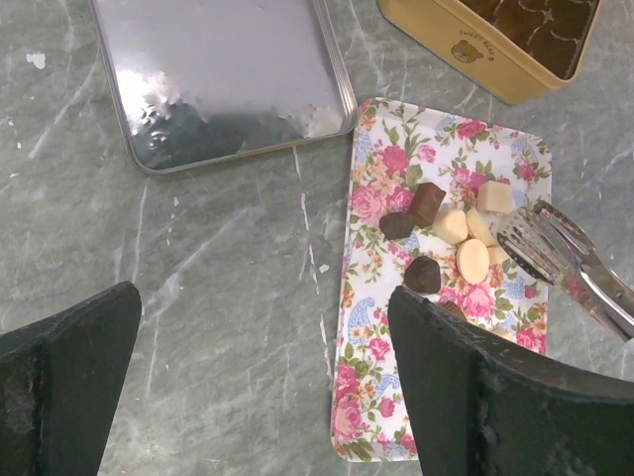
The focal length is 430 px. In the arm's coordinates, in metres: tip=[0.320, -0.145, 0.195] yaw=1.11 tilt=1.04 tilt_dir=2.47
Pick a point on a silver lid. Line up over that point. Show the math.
Silver lid: pixel (232, 89)
Spot straight below the gripper: (188, 288)
Gap right in the image ≈ 0.027 m
Gap up in the image ≈ 0.155 m
Image right, in the arm's axes = (cos(yaw), sin(yaw)) = (cos(1.11), sin(1.11)) = (0.445, 0.896)
Image up, in the arm's axes = (-sin(yaw), cos(yaw)) = (-0.896, 0.445)
Move = gap right * image right + gap up * image up = 0.027 * (0.445, 0.896) + 0.155 * (-0.896, 0.445) = (-0.127, 0.093) m
New position = tip + move = (0.320, -0.145) + (-0.127, 0.093) = (0.193, -0.052) m
Distance to move = sqrt((-0.127)^2 + 0.093^2) = 0.157 m
Lined up before the move (within 0.02 m)? 0.157 >= 0.02, so no
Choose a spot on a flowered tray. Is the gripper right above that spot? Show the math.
Flowered tray: pixel (418, 144)
Spot straight below the gripper: (188, 288)
Gap right in the image ≈ 0.196 m
Gap up in the image ≈ 0.131 m
Image right, in the arm's axes = (cos(yaw), sin(yaw)) = (cos(1.11), sin(1.11)) = (0.445, 0.896)
Image up, in the arm's axes = (-sin(yaw), cos(yaw)) = (-0.896, 0.445)
Move = gap right * image right + gap up * image up = 0.196 * (0.445, 0.896) + 0.131 * (-0.896, 0.445) = (-0.030, 0.234) m
New position = tip + move = (0.320, -0.145) + (-0.030, 0.234) = (0.290, 0.089) m
Distance to move = sqrt((-0.030)^2 + 0.234^2) = 0.236 m
Lined up (within 0.02 m)? 0.236 >= 0.02, so no
